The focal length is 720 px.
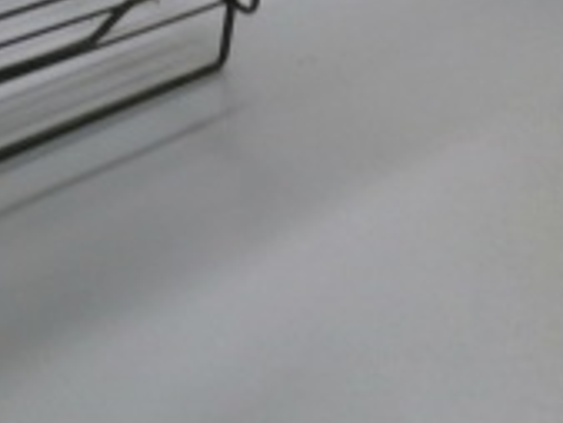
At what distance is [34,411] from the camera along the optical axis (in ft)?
0.59

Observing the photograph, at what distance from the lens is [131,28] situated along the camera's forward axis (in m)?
0.33

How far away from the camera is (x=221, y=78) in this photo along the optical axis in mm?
305

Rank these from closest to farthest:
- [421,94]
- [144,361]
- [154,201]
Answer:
[144,361]
[154,201]
[421,94]

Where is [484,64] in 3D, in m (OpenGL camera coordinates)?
(0.089, 0.064, -0.339)

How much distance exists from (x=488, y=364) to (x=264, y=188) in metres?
0.10

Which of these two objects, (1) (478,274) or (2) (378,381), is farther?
(1) (478,274)

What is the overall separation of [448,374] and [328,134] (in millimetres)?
112

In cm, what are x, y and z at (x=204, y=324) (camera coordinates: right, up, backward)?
(-2.3, -3.4, -21.0)

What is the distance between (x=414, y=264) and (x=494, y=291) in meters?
0.03

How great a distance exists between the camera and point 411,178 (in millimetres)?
274

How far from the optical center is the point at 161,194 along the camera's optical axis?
0.25m

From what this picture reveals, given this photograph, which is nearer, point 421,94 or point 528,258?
point 528,258

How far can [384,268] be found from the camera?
0.781 ft

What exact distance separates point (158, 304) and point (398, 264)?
0.08m

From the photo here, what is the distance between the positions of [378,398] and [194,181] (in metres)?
0.10

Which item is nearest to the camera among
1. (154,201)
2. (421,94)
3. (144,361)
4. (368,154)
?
(144,361)

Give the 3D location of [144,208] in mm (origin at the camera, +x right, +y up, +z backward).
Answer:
(-47, 1, -243)

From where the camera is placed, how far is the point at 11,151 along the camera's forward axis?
25.1cm

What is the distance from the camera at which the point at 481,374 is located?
213 mm

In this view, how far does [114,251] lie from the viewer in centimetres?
22.6

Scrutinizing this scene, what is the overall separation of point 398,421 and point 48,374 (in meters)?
0.10
